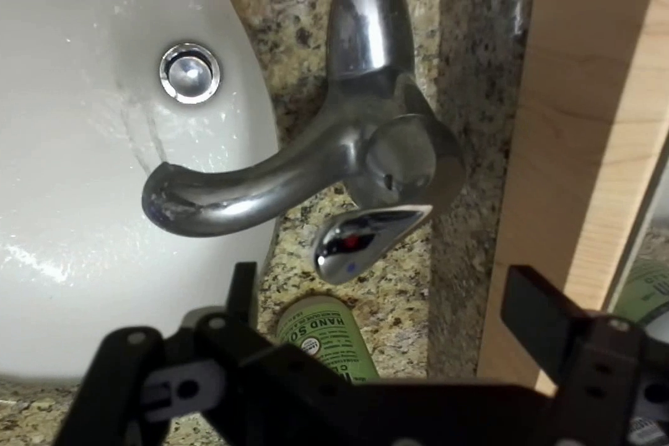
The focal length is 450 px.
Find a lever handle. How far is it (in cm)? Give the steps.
Location: (360, 233)
Opposite edges: (350, 211), (385, 252)
Size in the image = sqrt((385 - 350)^2 + (252 - 211)^2) = 54 px
Actual size ≈ 2.0 cm
Depth = focal length * actual size / size in the image = 450 * 2.0 / 54 = 16.7 cm
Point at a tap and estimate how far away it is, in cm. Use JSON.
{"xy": [374, 143], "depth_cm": 23.0}
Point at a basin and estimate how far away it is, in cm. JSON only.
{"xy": [43, 119], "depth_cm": 38.3}
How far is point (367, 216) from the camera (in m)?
0.161
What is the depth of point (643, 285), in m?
0.335
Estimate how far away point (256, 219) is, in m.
0.228
